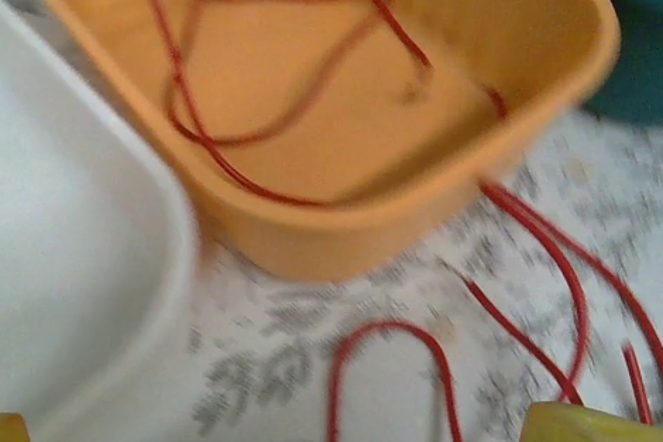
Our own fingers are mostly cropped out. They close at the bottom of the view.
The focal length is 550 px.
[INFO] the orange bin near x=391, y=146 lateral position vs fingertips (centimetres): right 5.4
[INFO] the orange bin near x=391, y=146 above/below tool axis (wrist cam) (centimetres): up 0.2
